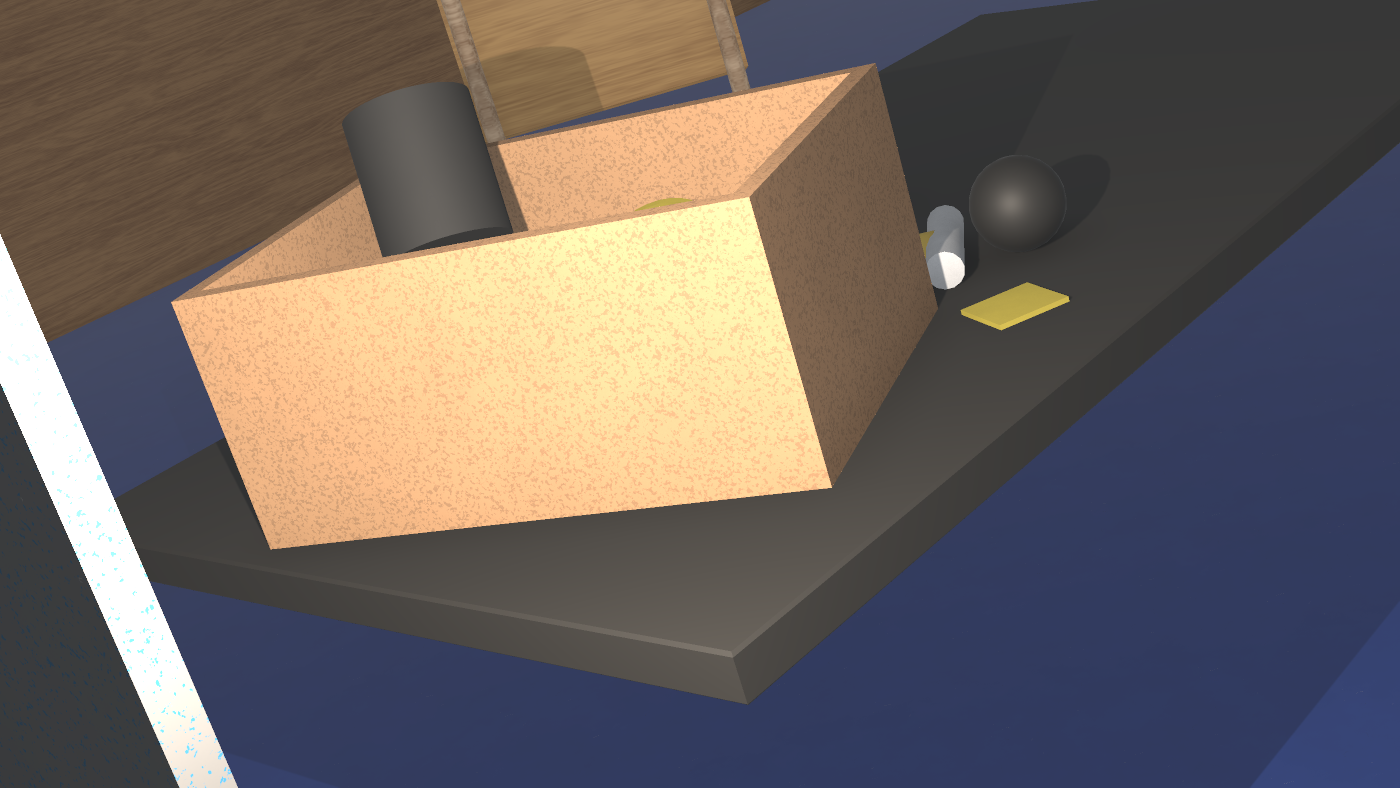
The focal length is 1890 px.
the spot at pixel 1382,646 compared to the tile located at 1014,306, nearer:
the tile located at 1014,306
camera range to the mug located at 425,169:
1.19m
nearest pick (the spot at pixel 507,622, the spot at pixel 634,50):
the spot at pixel 507,622
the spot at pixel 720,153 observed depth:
1.25m
